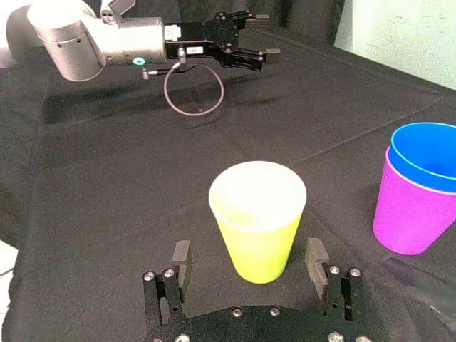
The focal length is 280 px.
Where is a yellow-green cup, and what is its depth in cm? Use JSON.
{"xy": [258, 217], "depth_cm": 21.7}
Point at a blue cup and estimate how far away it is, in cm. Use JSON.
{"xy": [429, 152], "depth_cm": 21.6}
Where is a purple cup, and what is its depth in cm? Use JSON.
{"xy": [410, 214], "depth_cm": 19.6}
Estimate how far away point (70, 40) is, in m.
0.327
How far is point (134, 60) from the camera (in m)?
0.359
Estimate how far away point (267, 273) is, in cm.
20.9
